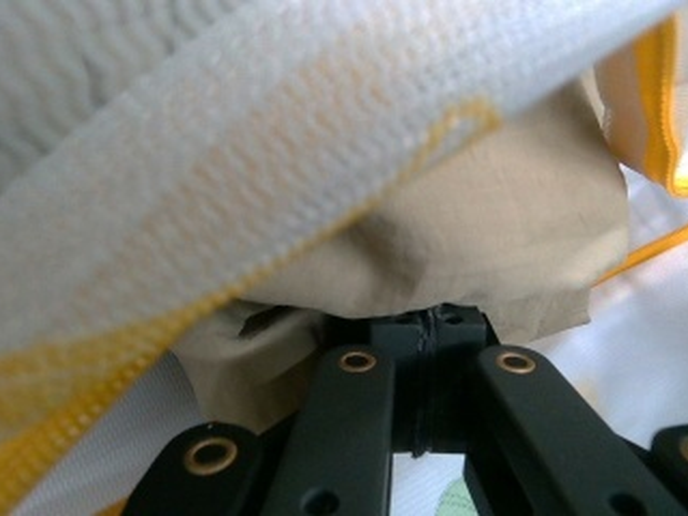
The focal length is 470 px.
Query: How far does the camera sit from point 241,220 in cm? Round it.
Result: 5 cm
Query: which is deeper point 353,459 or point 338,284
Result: Point 338,284
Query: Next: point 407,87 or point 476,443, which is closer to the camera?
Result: Point 407,87
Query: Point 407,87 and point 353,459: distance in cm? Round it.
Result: 4 cm
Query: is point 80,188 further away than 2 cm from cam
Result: Yep
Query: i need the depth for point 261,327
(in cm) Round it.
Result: 9 cm
